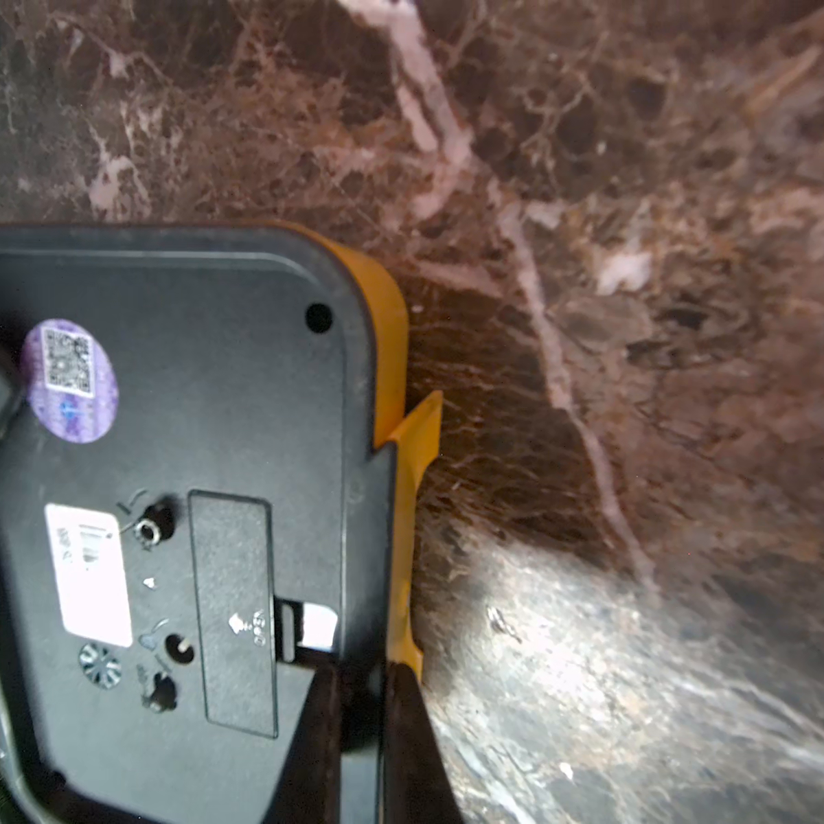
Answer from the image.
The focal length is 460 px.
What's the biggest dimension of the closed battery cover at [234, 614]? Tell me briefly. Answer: 5.4 cm end to end.
